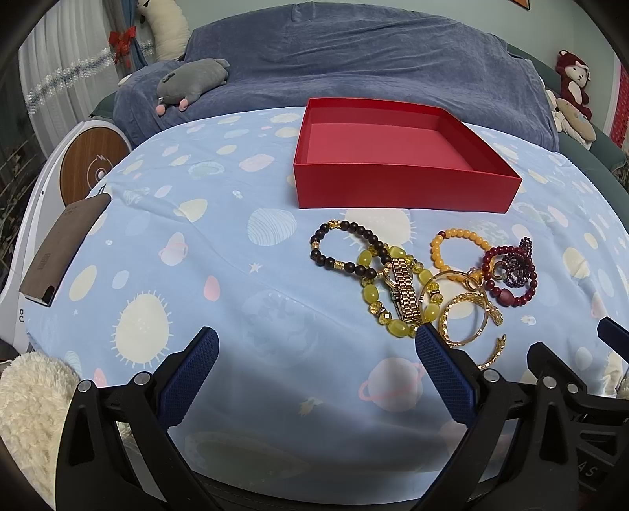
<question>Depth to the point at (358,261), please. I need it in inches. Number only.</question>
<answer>7.2</answer>
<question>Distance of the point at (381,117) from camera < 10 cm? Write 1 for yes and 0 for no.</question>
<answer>0</answer>
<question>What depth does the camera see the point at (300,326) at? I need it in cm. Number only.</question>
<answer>15.3</answer>
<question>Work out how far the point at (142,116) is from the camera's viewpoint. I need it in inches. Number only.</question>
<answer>30.6</answer>
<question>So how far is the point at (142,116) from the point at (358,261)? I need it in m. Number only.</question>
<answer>1.221</answer>
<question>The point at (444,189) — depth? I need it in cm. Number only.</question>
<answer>20.1</answer>
